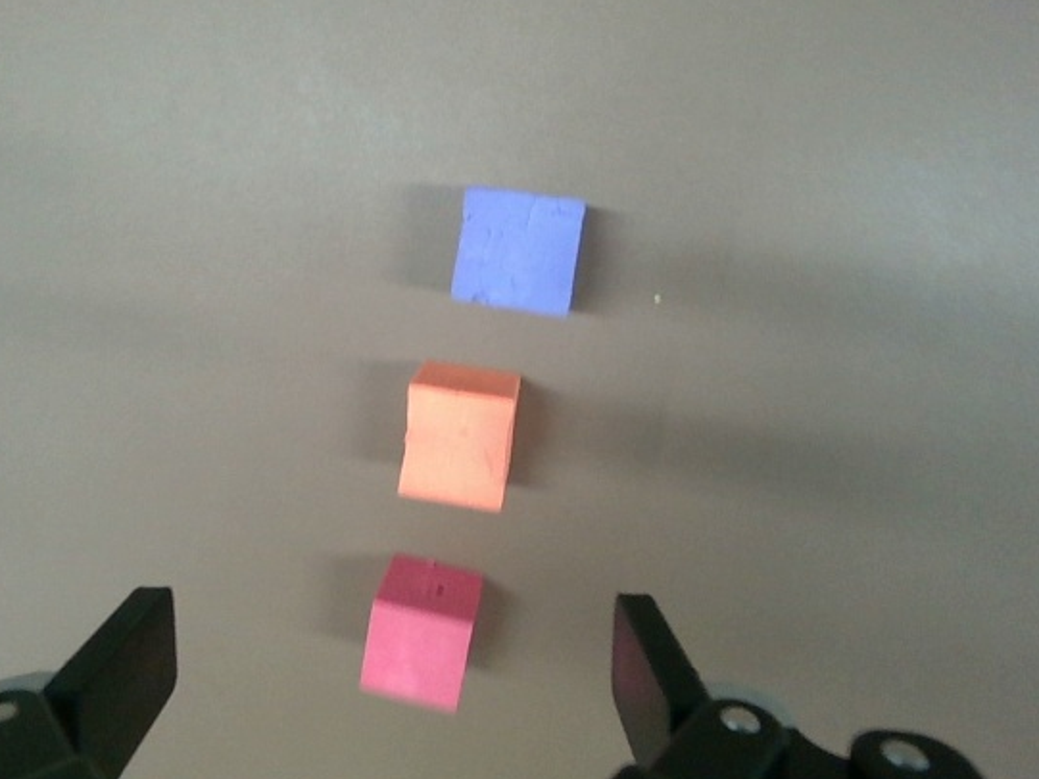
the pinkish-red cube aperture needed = 58 mm
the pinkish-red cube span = 85 mm
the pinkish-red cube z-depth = 436 mm
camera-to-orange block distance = 397 mm
